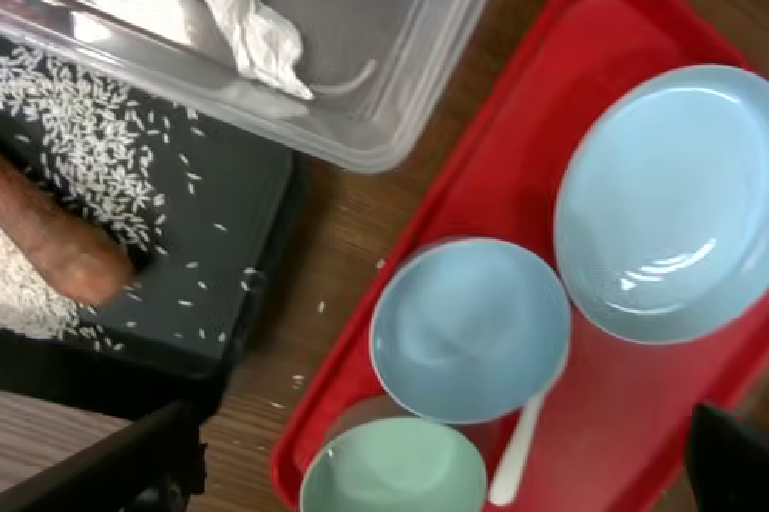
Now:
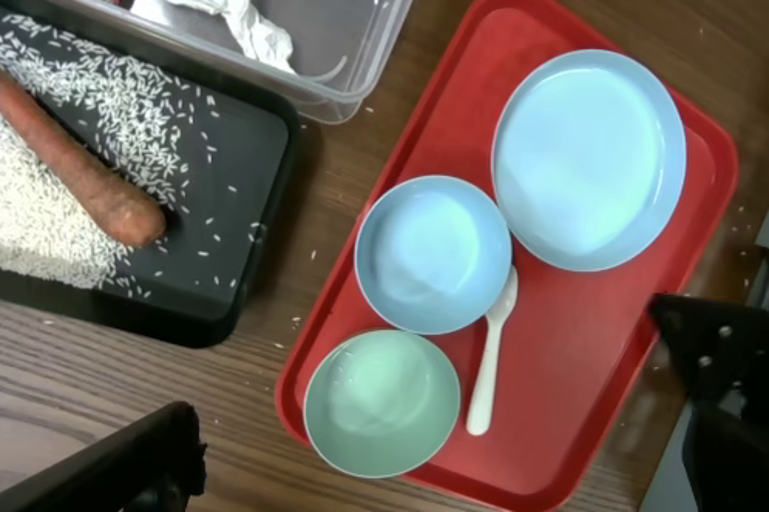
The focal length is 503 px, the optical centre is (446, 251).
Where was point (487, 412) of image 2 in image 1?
[514, 483]
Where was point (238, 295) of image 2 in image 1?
[229, 350]
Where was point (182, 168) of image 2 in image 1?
[157, 201]
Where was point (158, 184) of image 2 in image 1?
[126, 219]
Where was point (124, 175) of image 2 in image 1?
[81, 208]
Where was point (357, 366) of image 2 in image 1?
[365, 437]
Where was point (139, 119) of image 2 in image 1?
[98, 136]
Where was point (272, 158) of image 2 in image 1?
[272, 190]
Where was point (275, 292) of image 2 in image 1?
[274, 347]
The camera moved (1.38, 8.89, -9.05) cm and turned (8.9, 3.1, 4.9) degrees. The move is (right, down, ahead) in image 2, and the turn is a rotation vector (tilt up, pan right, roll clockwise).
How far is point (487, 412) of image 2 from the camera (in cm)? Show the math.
In image 1: (514, 483)
Lens distortion: small
Corrected for the turn = (514, 483) rotated by (-8.9, -3.1, -4.9) degrees = (516, 577)
Shift in y = 577 - 412 = 165 px
Pixels from centre = 577 - 251 = 326 px
Depth = (focal length * move down - pixels from centre * move ahead) / shift = (503 * 8.89 - 326 * (-9.05)) / 165 = (4471.67 - (-2950.3)) / 165 = 7421.97 / 165 = 45.0 cm
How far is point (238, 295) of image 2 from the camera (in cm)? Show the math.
In image 1: (229, 350)
Lens distortion: small
Corrected for the turn = (229, 350) rotated by (-8.9, -3.1, -4.9) degrees = (198, 459)
Shift in y = 459 - 295 = 164 px
Pixels from centre = 459 - 251 = 208 px
Depth = (focal length * move down - pixels from centre * move ahead) / shift = (503 * 8.89 - 208 * (-9.05)) / 164 = (4471.67 - (-1882.4)) / 164 = 6354.07 / 164 = 38.7 cm
